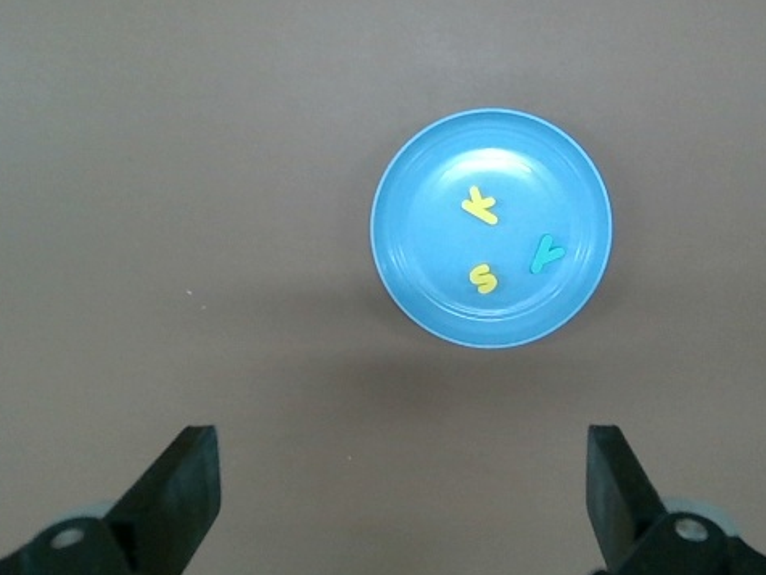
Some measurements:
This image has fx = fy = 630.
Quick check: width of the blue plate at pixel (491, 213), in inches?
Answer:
~8 in
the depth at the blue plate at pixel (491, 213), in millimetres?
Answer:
~528 mm
